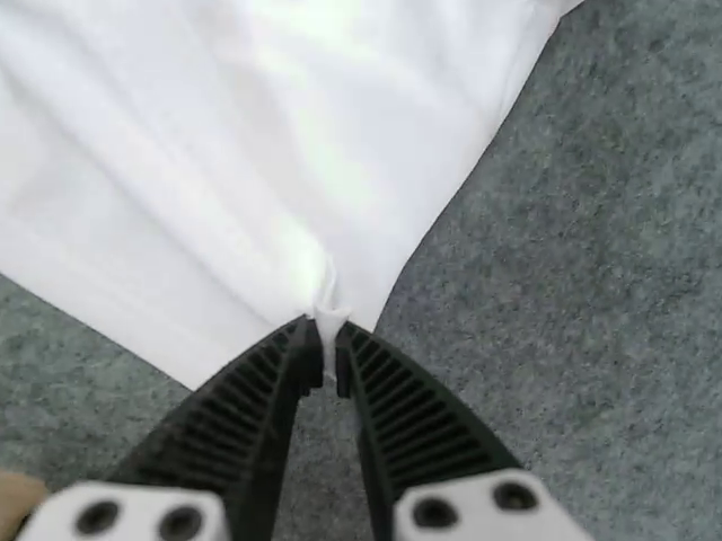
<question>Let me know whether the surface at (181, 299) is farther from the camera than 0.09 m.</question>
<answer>yes</answer>
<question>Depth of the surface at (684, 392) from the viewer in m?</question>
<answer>0.218 m</answer>
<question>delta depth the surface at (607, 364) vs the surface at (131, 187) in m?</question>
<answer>0.065 m</answer>
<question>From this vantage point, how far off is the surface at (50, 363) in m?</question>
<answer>0.147 m</answer>
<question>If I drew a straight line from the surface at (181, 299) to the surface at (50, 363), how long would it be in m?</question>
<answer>0.040 m</answer>
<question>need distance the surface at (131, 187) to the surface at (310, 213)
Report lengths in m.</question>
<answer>0.049 m</answer>
